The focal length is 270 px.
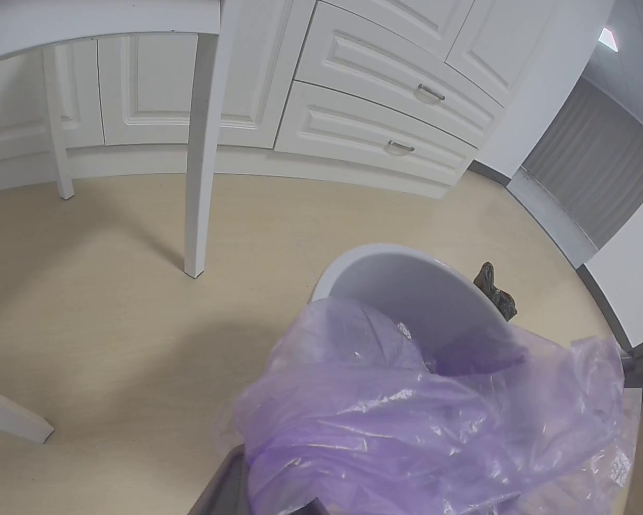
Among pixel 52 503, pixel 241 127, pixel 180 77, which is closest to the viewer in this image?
pixel 52 503

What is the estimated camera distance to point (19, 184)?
0.391 m

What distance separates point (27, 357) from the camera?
0.696 ft

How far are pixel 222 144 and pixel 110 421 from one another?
0.620 metres

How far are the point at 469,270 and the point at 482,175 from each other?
162.1 cm

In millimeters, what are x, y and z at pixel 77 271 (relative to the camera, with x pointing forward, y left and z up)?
(334, 396, -6)

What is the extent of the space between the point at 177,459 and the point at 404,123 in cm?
92.7

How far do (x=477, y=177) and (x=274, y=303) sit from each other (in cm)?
205.0

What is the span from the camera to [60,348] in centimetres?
24.6

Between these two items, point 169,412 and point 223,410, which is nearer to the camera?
point 169,412

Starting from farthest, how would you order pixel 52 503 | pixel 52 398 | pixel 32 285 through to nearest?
1. pixel 32 285
2. pixel 52 398
3. pixel 52 503

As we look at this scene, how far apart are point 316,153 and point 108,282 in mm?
604

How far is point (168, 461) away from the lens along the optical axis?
222mm

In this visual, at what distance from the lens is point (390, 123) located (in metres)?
0.760

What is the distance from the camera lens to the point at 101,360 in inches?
10.41

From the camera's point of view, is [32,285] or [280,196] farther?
[280,196]

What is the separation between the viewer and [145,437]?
0.229 meters

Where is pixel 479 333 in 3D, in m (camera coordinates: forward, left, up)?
(0.254, -0.161, -0.068)

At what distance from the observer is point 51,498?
0.123 metres

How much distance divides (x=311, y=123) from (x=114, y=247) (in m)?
0.535

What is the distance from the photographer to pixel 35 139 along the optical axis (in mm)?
357

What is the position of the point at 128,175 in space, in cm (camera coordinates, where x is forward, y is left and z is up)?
(54.6, 44.7, 21.8)

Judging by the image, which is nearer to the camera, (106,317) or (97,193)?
(106,317)
